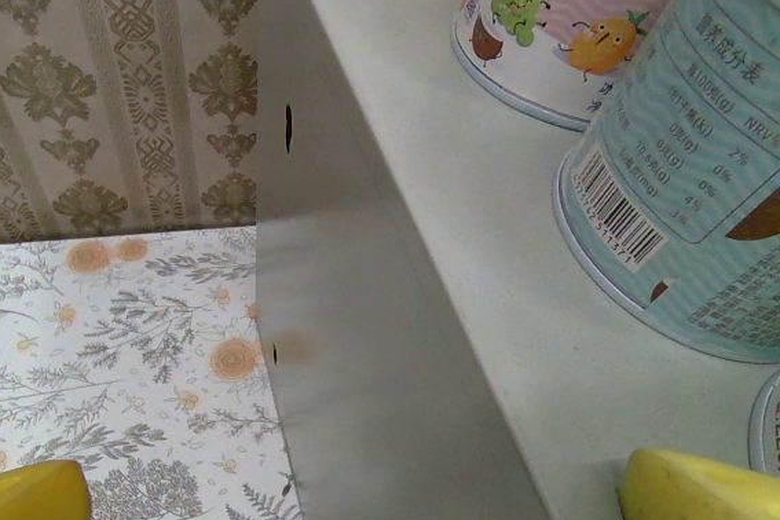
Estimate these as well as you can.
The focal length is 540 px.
Input: Starting from the current fingertip position, how should the arm move in the gripper frame to reach the pineapple label at <552, 26>? No need to be exact. Say it as you would aloud.
Output: Five centimetres to the right / seven centimetres up / eight centimetres forward
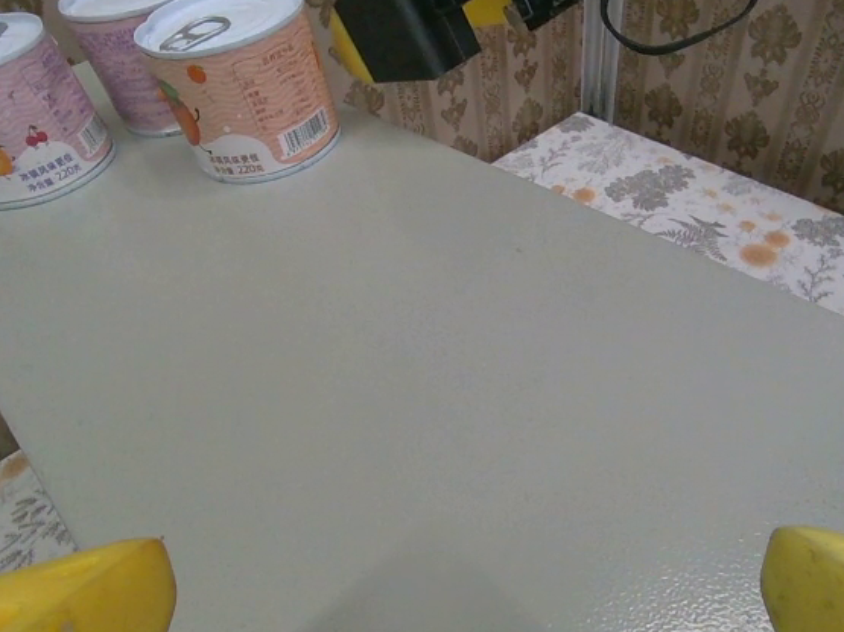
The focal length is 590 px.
Input: Starting from the current fingertip position, how should the arm move in the gripper frame to reach the pink-labelled can at <35, 135>? No need to be exact. Say it as you would aloud.
Output: Twenty centimetres to the left / four centimetres up / twenty-two centimetres forward
